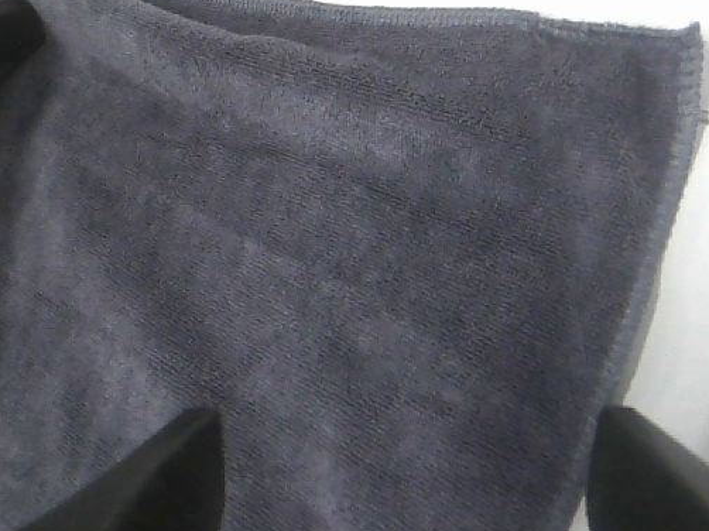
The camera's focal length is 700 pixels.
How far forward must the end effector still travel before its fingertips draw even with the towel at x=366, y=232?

90 millimeters

